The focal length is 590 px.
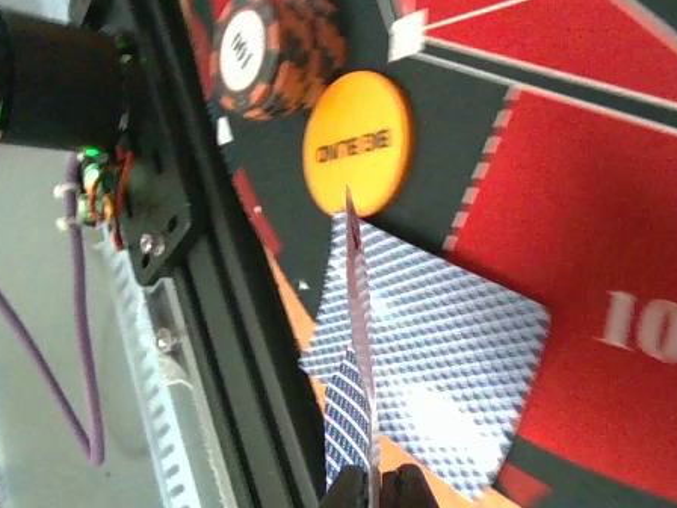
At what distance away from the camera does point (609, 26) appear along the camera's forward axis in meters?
0.14

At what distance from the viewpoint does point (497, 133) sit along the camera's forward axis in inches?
6.39

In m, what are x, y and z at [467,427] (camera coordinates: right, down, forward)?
(0.037, 0.050, 0.166)

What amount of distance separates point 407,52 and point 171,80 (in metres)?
0.15

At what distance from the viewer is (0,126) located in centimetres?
27.4

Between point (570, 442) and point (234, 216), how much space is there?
0.568 ft

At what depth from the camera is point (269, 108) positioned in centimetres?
20.5

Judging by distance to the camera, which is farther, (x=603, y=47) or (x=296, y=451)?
(x=296, y=451)

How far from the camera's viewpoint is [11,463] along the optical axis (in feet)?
1.76

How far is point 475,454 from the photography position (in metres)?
0.16

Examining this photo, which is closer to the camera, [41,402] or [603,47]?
[603,47]

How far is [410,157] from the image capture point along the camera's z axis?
186 millimetres

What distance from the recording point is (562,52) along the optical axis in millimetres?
148

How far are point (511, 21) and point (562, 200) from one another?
0.167 ft

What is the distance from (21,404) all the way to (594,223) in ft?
1.69

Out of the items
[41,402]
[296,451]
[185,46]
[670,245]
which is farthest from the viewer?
[41,402]

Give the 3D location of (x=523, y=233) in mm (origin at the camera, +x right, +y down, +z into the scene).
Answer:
(50, -5, 156)

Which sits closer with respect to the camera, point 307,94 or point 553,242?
point 553,242

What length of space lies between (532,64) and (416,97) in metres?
0.04

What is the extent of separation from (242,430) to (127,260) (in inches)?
5.29

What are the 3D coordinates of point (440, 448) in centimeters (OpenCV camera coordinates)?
(3.1, 5.8, 17.3)

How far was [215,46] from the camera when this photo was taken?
0.722 ft

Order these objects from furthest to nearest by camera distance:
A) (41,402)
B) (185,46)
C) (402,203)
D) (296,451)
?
(41,402) → (185,46) → (296,451) → (402,203)
